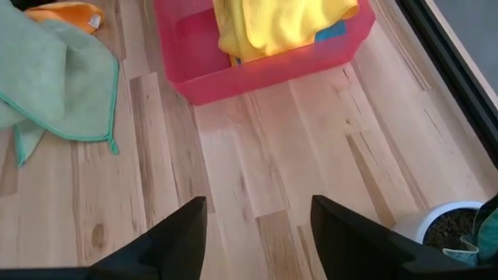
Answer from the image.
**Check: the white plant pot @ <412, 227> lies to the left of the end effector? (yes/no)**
no

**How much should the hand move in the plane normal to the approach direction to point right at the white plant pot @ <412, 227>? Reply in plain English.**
Aligning the claw with the white plant pot @ <412, 227> in the gripper frame takes 15.6 cm right and 9.8 cm down.

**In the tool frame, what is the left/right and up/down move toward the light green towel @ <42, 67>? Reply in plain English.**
It's 27.7 cm left and 3.7 cm up in the gripper's frame.

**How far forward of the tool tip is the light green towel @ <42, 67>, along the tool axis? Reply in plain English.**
About 31.3 cm along the axis.

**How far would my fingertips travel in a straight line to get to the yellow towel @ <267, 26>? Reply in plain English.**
31.5 cm from the fingertips.

